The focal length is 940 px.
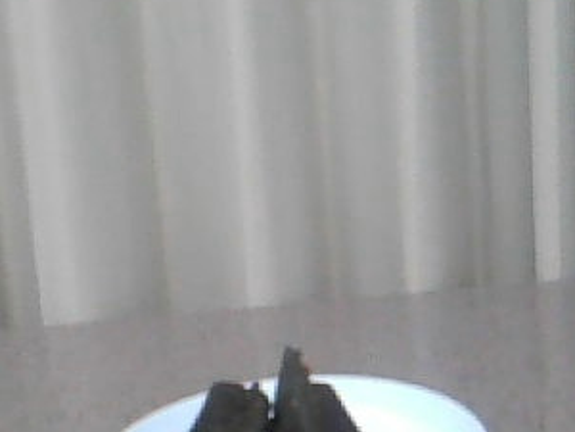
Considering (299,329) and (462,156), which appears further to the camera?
(462,156)

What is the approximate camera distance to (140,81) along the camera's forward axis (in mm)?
758

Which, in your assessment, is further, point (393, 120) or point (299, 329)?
point (393, 120)

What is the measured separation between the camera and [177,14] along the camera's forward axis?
0.742 m

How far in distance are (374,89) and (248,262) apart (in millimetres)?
173

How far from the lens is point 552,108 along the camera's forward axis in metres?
0.754

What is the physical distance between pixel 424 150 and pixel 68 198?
28.7 centimetres

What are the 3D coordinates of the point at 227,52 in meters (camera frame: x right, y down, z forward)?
(-0.048, -0.128, 0.741)

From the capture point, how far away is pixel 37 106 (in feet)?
2.418

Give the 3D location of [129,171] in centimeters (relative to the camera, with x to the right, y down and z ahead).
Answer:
(-12.9, -3.6, 76.3)

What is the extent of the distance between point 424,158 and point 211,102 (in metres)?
0.176

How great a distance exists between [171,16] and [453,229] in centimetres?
28.4

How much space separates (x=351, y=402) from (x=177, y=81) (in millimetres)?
341

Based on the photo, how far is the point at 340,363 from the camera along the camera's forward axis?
0.618 metres

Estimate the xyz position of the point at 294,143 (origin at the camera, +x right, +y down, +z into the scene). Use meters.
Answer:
(0.005, -0.059, 0.758)

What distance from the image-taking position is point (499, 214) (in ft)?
2.560

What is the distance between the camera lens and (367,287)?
0.784 m

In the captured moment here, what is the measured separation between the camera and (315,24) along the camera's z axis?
0.751m

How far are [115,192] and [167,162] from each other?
0.160ft

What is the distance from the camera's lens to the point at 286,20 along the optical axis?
0.740 meters
